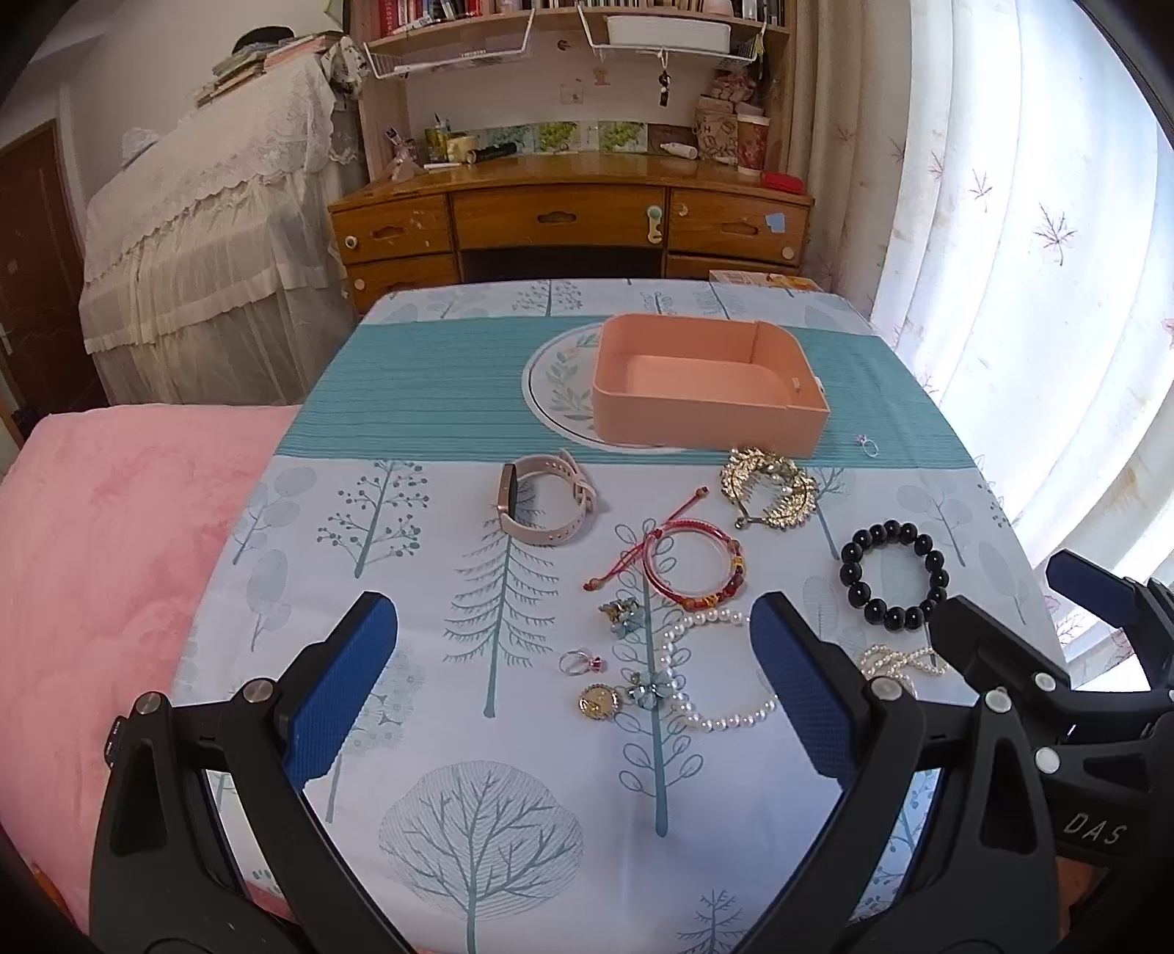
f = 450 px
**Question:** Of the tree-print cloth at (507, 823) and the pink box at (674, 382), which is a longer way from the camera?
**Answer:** the pink box

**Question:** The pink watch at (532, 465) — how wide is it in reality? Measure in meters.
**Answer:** roughly 0.063 m

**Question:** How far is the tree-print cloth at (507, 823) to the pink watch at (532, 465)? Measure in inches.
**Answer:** roughly 8.7 in

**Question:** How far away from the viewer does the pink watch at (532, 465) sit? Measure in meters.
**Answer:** roughly 0.306 m

